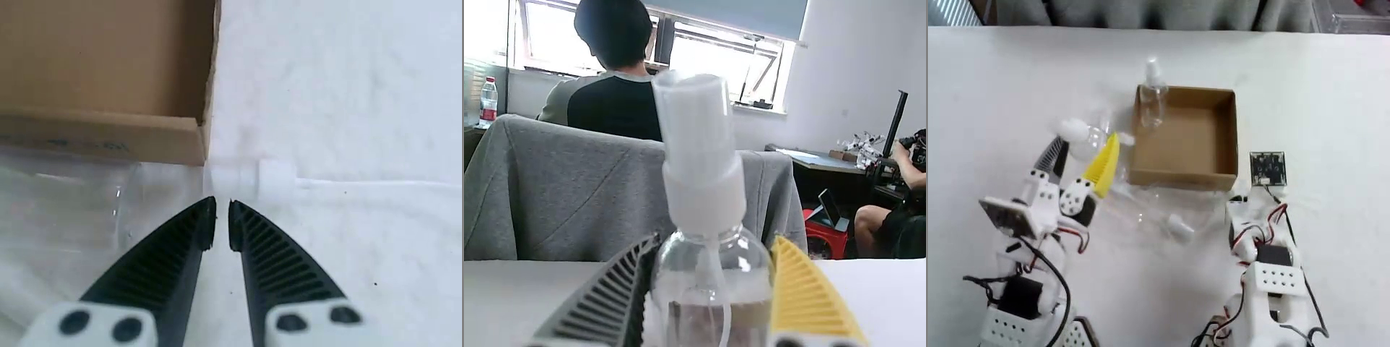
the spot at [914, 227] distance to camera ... 1.4 m
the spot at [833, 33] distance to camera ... 2.2 m
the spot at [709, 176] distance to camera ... 0.1 m
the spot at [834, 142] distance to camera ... 2.4 m
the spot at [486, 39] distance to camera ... 1.5 m
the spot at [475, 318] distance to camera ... 0.3 m
